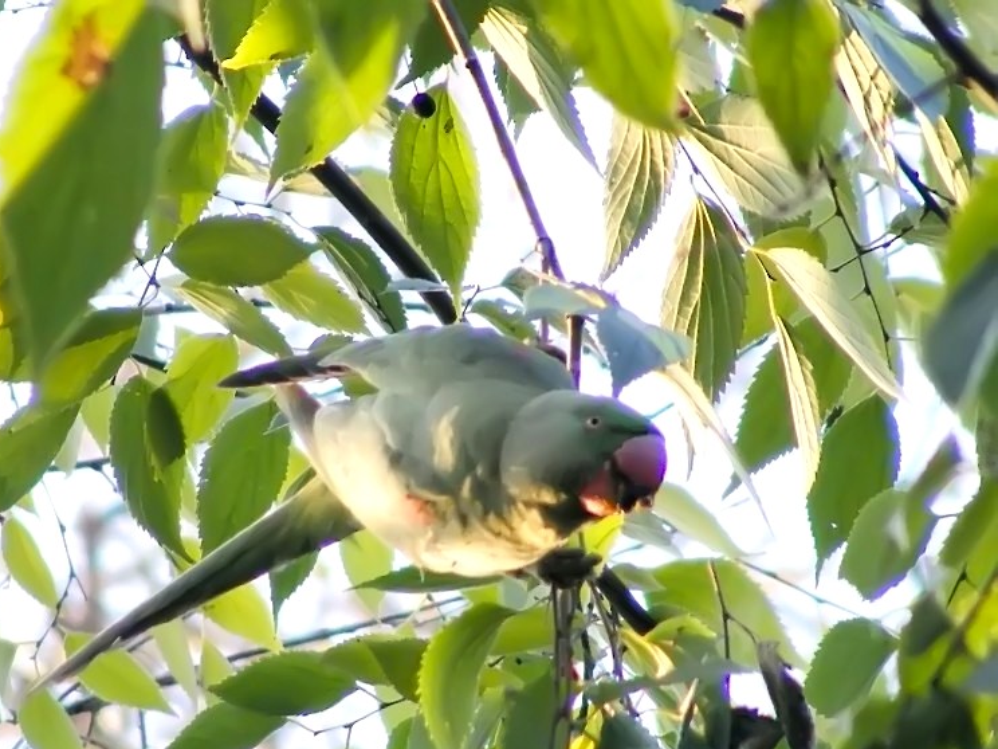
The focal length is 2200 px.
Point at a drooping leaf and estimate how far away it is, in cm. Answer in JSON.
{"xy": [436, 184], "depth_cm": 103.5}
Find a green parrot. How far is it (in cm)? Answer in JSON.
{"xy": [429, 463], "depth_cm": 104.0}
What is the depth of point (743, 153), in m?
0.99
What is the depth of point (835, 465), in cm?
101.5
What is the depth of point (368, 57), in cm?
65.1
